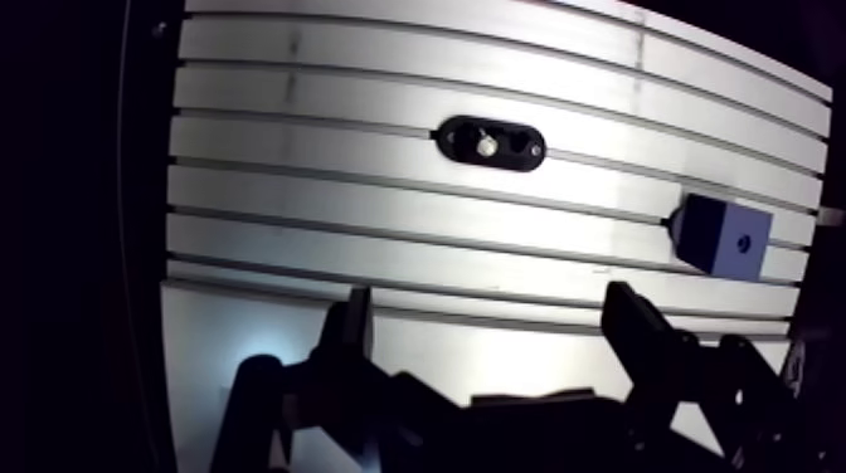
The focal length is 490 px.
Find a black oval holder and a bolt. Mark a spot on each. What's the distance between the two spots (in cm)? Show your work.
Black oval holder: at (523, 149), depth: about 43.9 cm
Bolt: at (485, 144), depth: about 39.7 cm
Difference in the image plane: about 4.3 cm
Depth difference = 43.9 - 39.7 = 4.2 cm
Total distance = sqrt(difference in the image plane^2 + depth difference^2) = sqrt(4.3^2 + 4.2^2) = 6.0 cm
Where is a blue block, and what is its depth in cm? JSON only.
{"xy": [720, 235], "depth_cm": 40.4}
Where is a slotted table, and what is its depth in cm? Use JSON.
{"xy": [304, 201], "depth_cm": 45.9}
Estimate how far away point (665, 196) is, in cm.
46.4
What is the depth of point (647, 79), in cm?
44.1
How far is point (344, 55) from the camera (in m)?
0.428
